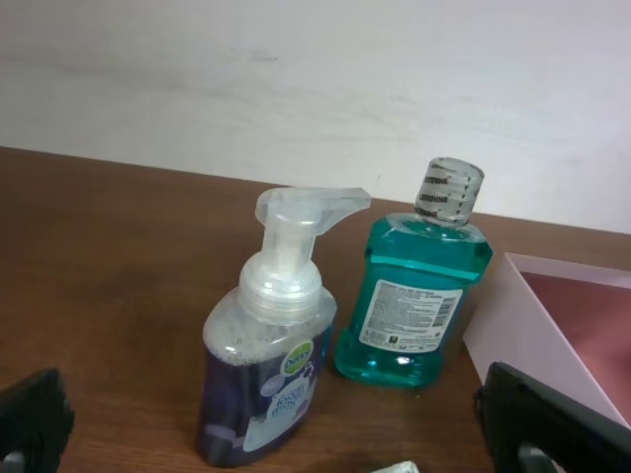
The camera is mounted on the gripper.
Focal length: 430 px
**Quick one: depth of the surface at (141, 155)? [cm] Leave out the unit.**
59.3

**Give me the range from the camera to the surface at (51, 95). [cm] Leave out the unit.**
54.6

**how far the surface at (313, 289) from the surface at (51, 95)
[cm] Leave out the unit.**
53.6

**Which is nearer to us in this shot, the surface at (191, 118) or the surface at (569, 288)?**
surface at (569, 288)

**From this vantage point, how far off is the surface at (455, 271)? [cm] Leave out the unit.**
27.0

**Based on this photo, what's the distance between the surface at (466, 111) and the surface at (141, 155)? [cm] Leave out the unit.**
45.0

